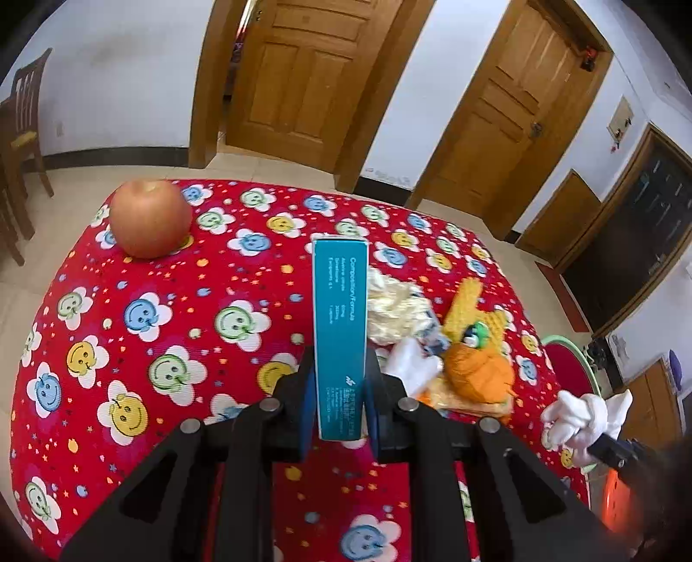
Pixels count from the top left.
From where the picture was taken, the apple at x=149, y=218 is about 15.8cm away.
The physical width of the teal box at x=341, y=337 comes out to 1.9cm.
The distance between the lens and the teal box at x=341, y=337 is 9.4cm.
The picture puts the red flowered worktop at x=173, y=329 at a depth of 15.4cm.
